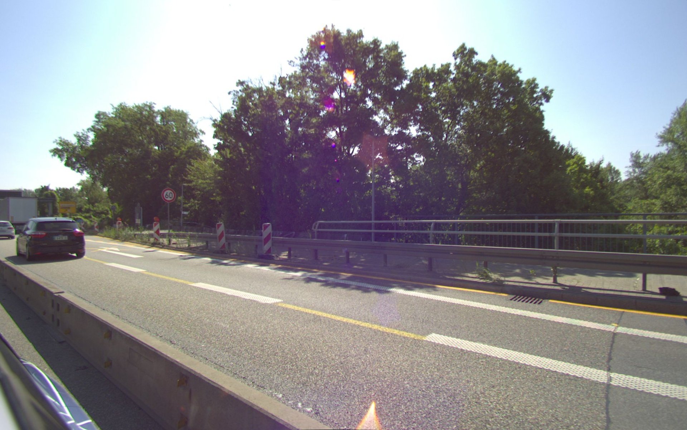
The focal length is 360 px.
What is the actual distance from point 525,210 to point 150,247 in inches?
727

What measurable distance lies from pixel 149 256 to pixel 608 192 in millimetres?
19708

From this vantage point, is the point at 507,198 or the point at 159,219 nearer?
the point at 507,198

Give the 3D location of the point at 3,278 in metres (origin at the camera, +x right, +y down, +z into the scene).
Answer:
(-7.64, 1.43, 8.14)

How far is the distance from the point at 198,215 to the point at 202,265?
29.0 m

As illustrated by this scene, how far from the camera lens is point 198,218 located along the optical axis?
39.1 m

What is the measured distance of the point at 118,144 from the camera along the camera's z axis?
48662mm

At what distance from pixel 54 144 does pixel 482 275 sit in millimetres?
68715

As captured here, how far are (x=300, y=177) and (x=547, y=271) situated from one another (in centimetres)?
1197

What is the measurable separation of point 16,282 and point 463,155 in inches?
505

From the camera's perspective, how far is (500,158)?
12.7 metres

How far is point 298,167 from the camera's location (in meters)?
16.8

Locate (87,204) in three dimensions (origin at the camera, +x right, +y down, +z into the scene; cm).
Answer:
(-5410, -186, 7715)

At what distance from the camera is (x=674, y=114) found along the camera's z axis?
4077cm

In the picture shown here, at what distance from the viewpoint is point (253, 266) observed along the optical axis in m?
11.7

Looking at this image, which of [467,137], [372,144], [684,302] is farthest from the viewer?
[372,144]

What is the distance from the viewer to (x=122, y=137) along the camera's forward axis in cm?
4935

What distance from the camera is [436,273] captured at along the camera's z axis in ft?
28.0

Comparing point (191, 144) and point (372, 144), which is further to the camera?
point (191, 144)

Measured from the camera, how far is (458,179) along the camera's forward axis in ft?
48.6

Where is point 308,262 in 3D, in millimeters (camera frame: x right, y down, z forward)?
(-896, 1437, 10867)

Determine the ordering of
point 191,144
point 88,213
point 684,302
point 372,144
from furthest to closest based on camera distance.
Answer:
point 88,213 > point 191,144 > point 372,144 > point 684,302
